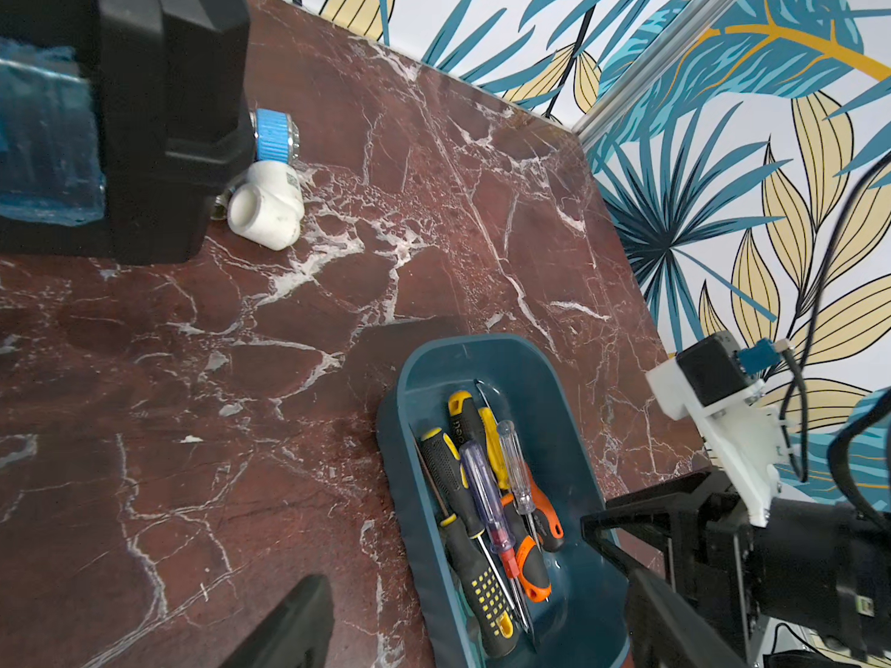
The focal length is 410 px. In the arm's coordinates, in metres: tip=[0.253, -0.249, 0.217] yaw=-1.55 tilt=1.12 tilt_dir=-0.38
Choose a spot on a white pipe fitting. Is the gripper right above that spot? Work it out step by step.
White pipe fitting: pixel (265, 205)
Spot straight below the gripper: (261, 596)
Gap right in the image ≈ -0.060 m
Gap up in the image ≈ 0.216 m
Image right, in the arm's axes = (cos(yaw), sin(yaw)) = (cos(-1.55), sin(-1.55)) = (0.021, -1.000)
Image up, in the arm's axes = (-sin(yaw), cos(yaw)) = (1.000, 0.021)
Move = gap right × image right + gap up × image up = -0.060 × (0.021, -1.000) + 0.216 × (1.000, 0.021) = (0.215, 0.065) m
Goal = tip + move = (0.253, -0.249) + (0.215, 0.065) = (0.468, -0.184) m
Distance to move = √(0.215² + 0.065²) = 0.225 m
Lined up (within 0.02 m)? 0.225 ≥ 0.02, so no
